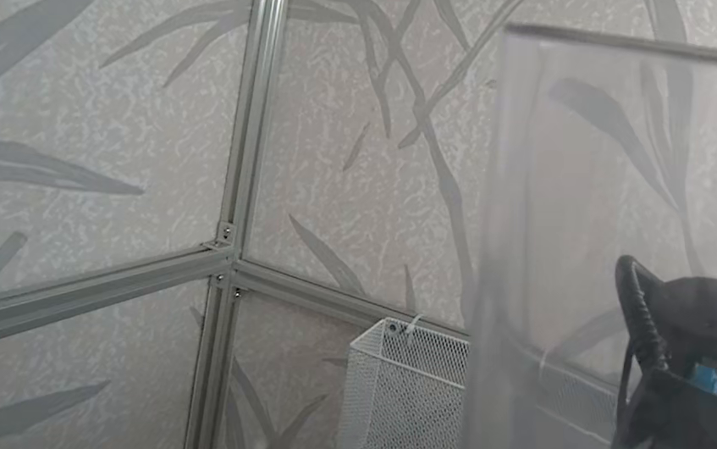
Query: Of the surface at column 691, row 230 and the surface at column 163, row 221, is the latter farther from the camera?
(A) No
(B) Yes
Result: (B)
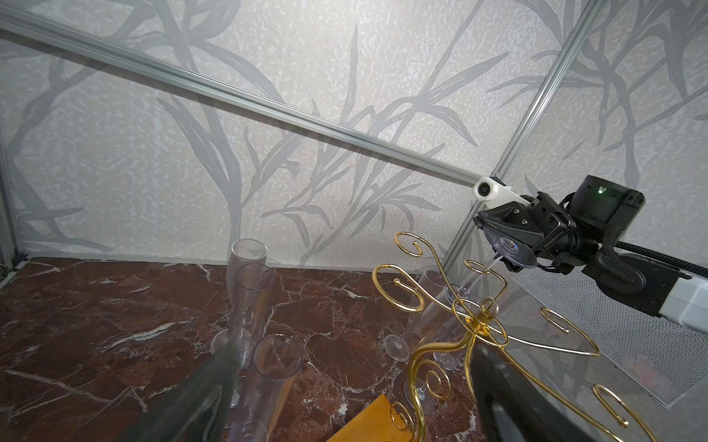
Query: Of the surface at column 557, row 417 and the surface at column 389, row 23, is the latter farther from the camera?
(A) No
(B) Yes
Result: (B)
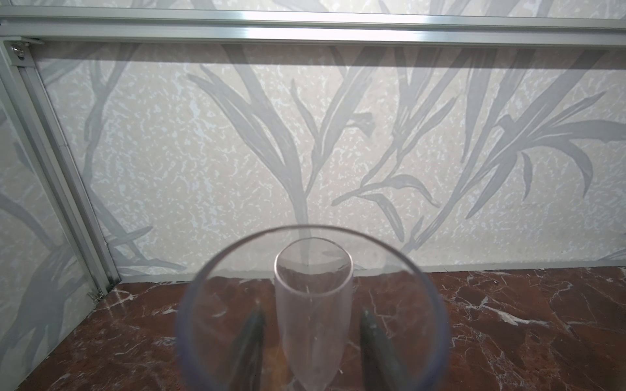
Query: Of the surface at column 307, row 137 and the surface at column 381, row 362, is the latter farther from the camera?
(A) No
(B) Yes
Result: (A)
